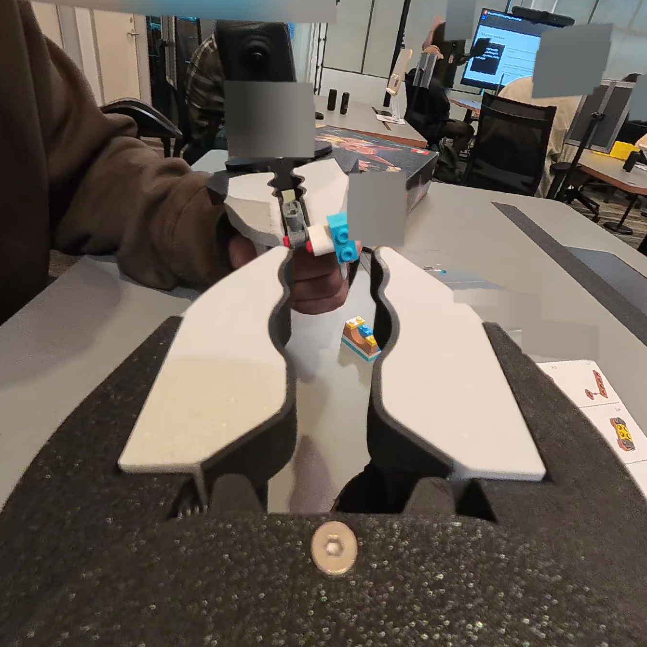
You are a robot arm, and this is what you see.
Determine the additional camera distance of pixel column 207, row 158 over pixel column 101, row 301.
~362 millimeters

Of the two, pixel column 313, row 325 and pixel column 339, row 106, which one is farther back?
Pixel column 339, row 106

How far off is pixel column 2, row 296 from whoever took this picture?
~311 millimeters

How long would a straight line from pixel column 2, row 296 to pixel column 207, row 158 be?
~476 millimeters

How far away from the viewer does pixel column 472, row 379 sit?
~81 millimeters

